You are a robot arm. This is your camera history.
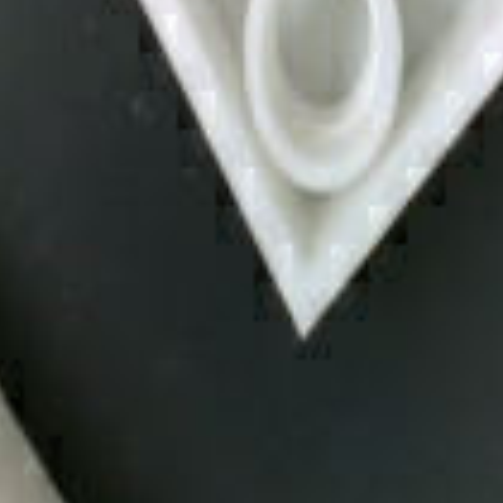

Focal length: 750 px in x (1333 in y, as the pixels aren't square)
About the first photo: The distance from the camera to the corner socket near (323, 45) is 17.5 centimeters.
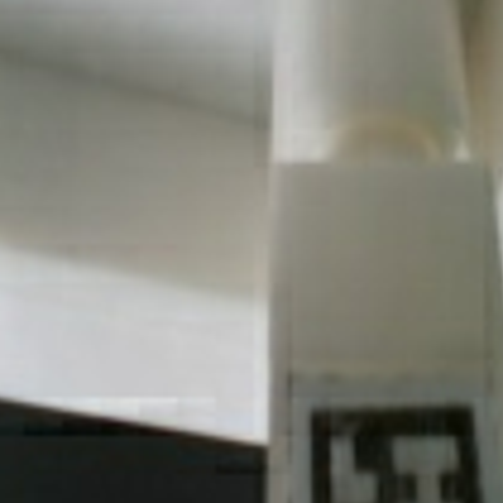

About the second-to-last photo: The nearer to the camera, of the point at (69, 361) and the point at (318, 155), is the point at (318, 155).
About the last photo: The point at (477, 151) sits 13.4 centimeters from the camera.
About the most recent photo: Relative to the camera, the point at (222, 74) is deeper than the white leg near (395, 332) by 5.6 centimeters.
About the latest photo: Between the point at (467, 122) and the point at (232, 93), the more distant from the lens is the point at (232, 93).
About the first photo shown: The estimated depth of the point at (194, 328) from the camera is 19.6 centimeters.
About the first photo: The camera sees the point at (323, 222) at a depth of 16.2 centimeters.
